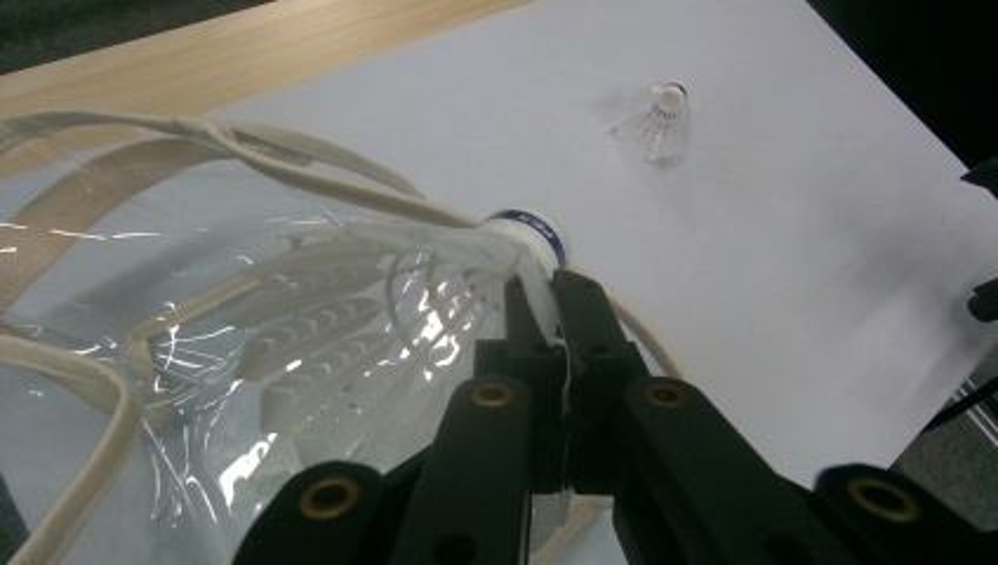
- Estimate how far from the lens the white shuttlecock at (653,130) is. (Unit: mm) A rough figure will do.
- The camera is 456mm from the white shuttlecock at (653,130).
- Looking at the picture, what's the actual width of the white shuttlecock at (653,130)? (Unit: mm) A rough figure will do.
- About 60mm.
